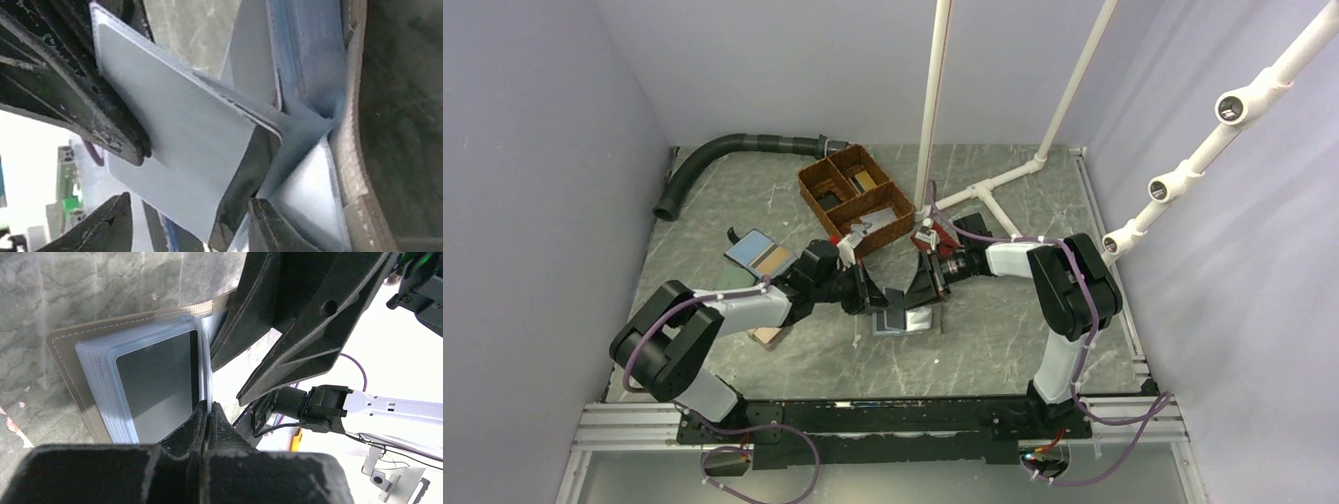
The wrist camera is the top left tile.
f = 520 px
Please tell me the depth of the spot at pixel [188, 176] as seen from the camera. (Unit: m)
About 0.156 meters
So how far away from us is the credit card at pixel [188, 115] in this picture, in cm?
About 13.8 centimeters
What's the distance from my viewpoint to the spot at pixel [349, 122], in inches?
About 4.7 inches
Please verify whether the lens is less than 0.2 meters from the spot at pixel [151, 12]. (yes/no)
No
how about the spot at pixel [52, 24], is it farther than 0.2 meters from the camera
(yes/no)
No
